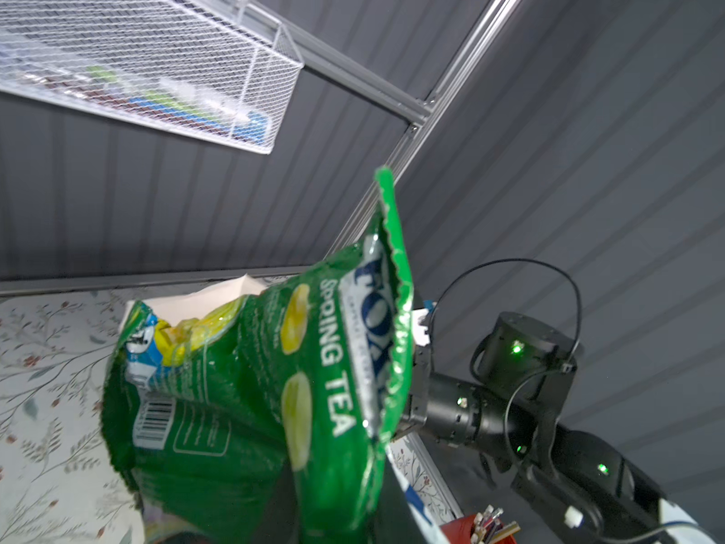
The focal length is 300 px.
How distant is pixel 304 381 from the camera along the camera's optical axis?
0.071m

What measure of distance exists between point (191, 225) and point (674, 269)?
761 mm

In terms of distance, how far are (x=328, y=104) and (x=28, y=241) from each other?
0.513 metres

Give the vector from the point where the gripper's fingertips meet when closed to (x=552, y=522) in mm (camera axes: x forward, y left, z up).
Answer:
(146, -149, -123)

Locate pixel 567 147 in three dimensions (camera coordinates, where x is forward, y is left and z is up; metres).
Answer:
(0.522, -0.327, 0.187)

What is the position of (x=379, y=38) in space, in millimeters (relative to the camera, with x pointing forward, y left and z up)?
(497, -24, 352)

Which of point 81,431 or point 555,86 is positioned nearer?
point 81,431

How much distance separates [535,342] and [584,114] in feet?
1.391

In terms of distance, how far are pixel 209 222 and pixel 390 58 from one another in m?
0.435

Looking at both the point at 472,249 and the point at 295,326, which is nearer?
the point at 295,326

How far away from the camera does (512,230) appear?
58.3cm

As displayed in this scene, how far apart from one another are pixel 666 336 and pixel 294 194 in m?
0.641

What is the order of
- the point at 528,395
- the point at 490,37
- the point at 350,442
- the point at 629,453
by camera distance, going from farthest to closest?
the point at 490,37
the point at 629,453
the point at 528,395
the point at 350,442

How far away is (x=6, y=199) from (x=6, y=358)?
199 mm

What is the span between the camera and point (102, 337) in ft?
1.461

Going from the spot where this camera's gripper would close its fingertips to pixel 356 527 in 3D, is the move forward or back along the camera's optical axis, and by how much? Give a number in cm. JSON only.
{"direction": "back", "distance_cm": 3.5}

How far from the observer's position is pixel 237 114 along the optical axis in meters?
0.348

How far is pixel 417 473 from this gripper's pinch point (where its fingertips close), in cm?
63.7

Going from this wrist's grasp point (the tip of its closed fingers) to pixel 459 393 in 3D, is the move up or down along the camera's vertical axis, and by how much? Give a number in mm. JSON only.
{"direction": "down", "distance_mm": 55}

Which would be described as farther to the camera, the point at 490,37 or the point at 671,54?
the point at 490,37

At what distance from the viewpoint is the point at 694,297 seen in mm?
443

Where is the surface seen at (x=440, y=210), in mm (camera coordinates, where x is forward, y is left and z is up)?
(677, -164, 124)

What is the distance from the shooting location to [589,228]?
509mm

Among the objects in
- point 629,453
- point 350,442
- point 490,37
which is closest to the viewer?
point 350,442

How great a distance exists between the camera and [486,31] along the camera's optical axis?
585mm

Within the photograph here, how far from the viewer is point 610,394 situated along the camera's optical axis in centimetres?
50.4

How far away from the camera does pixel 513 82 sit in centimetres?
56.9
